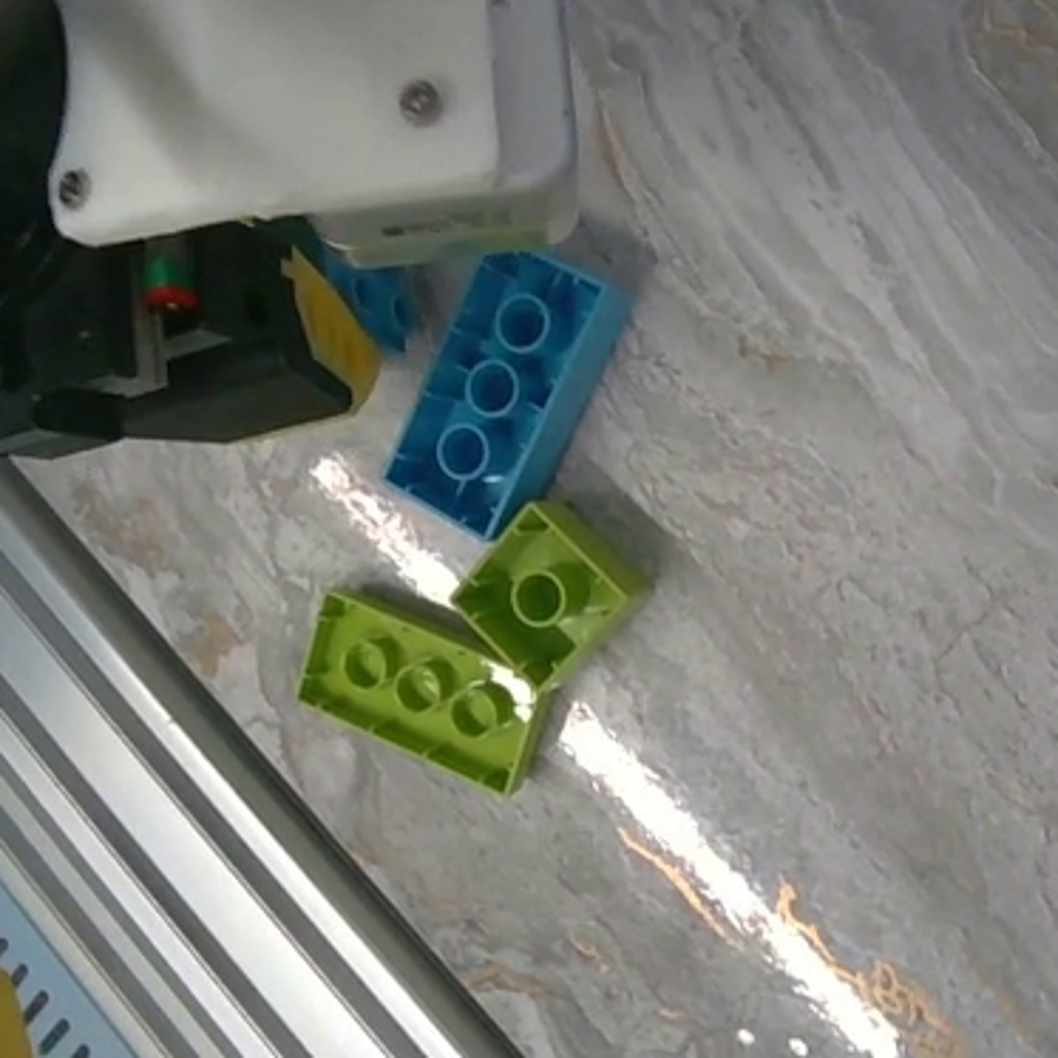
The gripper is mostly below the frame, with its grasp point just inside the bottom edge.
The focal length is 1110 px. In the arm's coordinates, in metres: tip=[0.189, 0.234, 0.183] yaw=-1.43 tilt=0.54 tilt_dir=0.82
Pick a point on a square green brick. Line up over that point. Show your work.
Square green brick: pixel (548, 591)
Going straight down, the gripper lands at: (826, 717)
Error right in the image ~ -0.062 m
Error up in the image ~ 0.030 m
Image right, in the arm's axes = (cos(yaw), sin(yaw)) = (cos(-1.43), sin(-1.43)) = (0.140, -0.990)
Image up, in the arm's axes = (-sin(yaw), cos(yaw)) = (0.990, 0.140)
Move = error right * image right + error up * image up = -0.062 * (0.140, -0.990) + 0.030 * (0.990, 0.140) = (0.021, 0.066) m
New position = tip + move = (0.189, 0.234) + (0.021, 0.066) = (0.210, 0.300) m
Distance to move = sqrt(0.021**2 + 0.066**2) = 0.069 m
Lined up before moving (within 0.02 m)? 0.069 >= 0.02, so no
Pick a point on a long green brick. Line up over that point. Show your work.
Long green brick: pixel (418, 687)
Going straight down, the gripper lands at: (826, 717)
Error right in the image ~ -0.100 m
Error up in the image ~ 0.005 m
Image right, in the arm's axes = (cos(yaw), sin(yaw)) = (cos(-1.43), sin(-1.43)) = (0.140, -0.990)
Image up, in the arm's axes = (-sin(yaw), cos(yaw)) = (0.990, 0.140)
Move = error right * image right + error up * image up = -0.100 * (0.140, -0.990) + 0.005 * (0.990, 0.140) = (-0.009, 0.100) m
New position = tip + move = (0.189, 0.234) + (-0.009, 0.100) = (0.180, 0.334) m
Distance to move = sqrt((-0.009)**2 + 0.100**2) = 0.100 m
Lined up before moving (within 0.02 m)? 0.100 >= 0.02, so no
